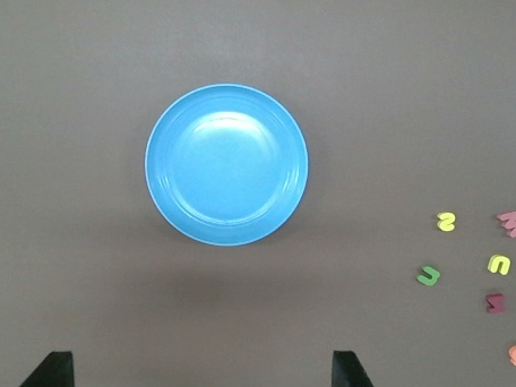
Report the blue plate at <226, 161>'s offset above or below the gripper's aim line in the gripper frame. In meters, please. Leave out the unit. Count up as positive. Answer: 0.070
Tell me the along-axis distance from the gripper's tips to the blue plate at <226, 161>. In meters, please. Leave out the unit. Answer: 0.392
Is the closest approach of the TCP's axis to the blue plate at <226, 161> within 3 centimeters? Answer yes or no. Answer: no
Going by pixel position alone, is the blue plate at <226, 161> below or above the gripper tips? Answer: above
